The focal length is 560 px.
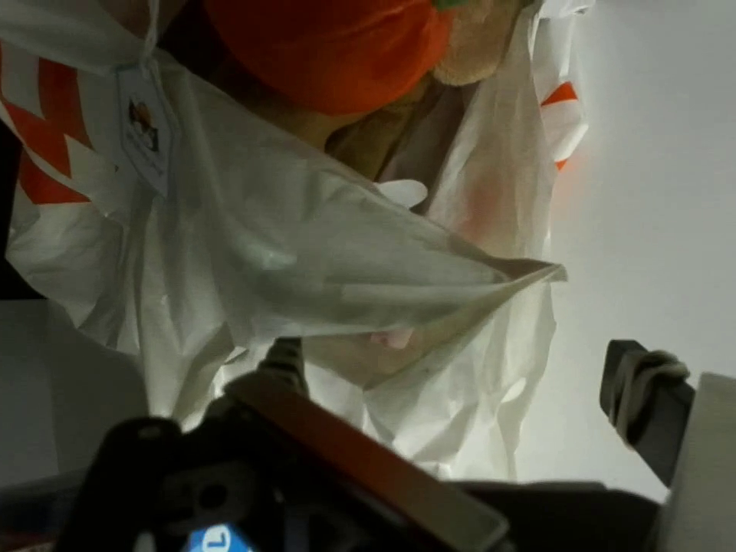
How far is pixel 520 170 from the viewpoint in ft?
0.680

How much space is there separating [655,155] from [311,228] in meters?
0.127

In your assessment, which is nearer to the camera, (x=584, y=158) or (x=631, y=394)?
(x=631, y=394)

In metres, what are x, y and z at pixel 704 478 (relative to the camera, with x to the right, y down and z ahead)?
(0.053, 0.032, 0.090)

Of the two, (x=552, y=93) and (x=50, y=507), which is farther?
(x=50, y=507)

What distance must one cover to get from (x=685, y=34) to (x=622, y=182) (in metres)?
0.053

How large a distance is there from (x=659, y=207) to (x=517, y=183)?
0.164ft

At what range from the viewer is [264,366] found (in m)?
0.134

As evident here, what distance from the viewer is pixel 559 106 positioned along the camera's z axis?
211 millimetres

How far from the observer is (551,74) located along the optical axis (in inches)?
8.17

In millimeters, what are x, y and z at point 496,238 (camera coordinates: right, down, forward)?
(49, -15, 217)

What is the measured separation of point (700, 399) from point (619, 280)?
0.344 ft

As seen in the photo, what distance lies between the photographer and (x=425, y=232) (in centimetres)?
17.6

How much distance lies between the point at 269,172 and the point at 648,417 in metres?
0.128

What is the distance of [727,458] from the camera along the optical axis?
0.095 meters

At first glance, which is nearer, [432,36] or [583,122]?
[432,36]

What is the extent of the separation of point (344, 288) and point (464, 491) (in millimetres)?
93

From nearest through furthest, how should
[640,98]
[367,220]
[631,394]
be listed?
[631,394] < [367,220] < [640,98]

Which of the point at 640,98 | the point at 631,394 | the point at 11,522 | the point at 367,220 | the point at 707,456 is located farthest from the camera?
the point at 11,522

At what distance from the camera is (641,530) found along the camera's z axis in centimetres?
8.6

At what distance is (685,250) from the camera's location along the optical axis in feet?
0.657

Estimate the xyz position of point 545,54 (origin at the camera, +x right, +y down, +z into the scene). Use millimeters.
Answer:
(64, -81, 207)

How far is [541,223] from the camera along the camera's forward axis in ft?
0.694
